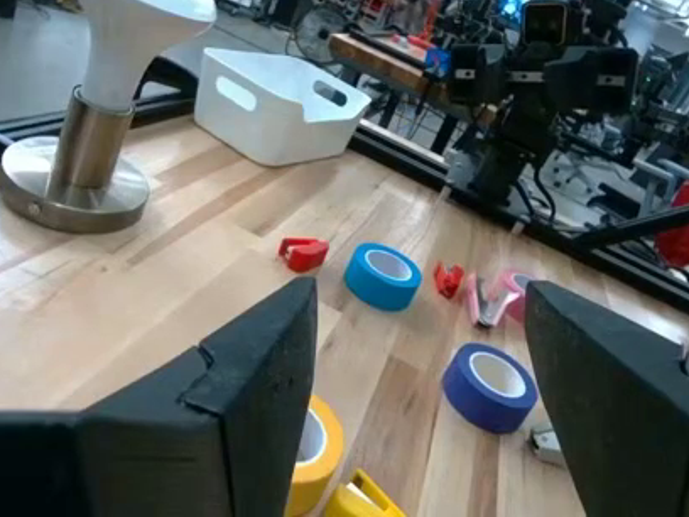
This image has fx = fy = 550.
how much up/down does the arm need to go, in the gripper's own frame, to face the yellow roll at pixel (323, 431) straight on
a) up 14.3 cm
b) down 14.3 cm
b
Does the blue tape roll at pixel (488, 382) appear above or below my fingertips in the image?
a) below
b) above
a
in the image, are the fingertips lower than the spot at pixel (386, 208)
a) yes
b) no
a
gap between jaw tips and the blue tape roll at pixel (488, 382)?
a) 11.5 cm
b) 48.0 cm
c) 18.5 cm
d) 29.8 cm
d
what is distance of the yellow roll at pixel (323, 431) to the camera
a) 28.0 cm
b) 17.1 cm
a
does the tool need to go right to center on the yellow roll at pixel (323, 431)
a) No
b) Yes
a
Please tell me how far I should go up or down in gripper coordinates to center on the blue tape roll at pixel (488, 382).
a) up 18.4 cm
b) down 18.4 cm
b
